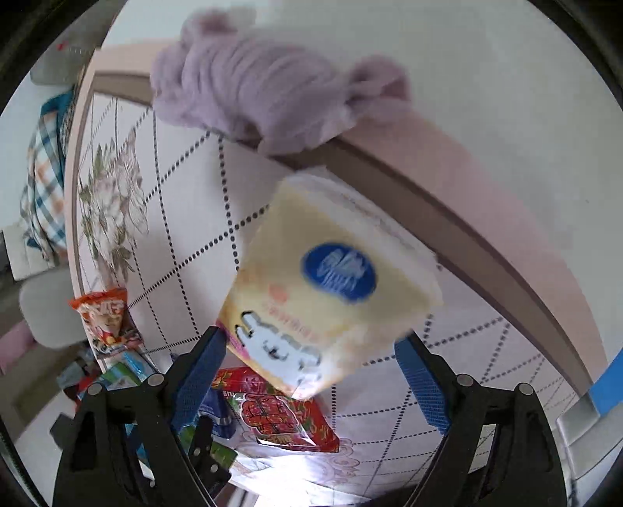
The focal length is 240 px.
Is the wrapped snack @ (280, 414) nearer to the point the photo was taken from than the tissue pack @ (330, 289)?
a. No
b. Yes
a
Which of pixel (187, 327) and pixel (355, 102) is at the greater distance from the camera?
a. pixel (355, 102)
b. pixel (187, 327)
b
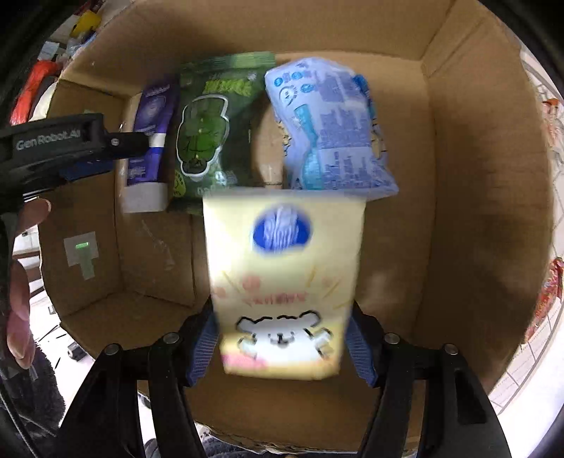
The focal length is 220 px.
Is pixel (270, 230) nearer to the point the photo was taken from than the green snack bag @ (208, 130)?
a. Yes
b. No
a
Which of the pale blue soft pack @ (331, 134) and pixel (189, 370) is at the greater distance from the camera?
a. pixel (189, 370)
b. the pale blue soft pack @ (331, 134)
b
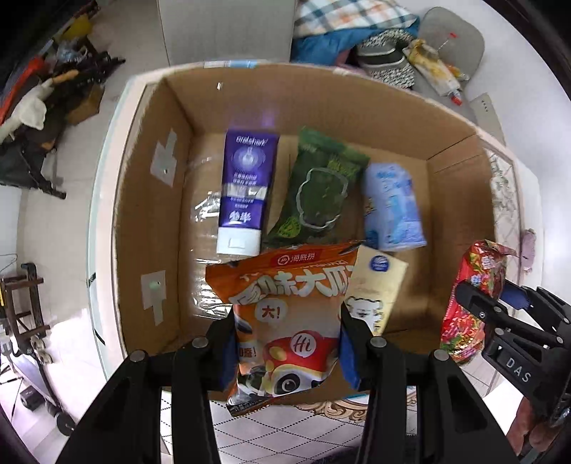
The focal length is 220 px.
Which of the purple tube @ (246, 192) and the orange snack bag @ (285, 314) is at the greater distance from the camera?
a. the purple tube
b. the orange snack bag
a
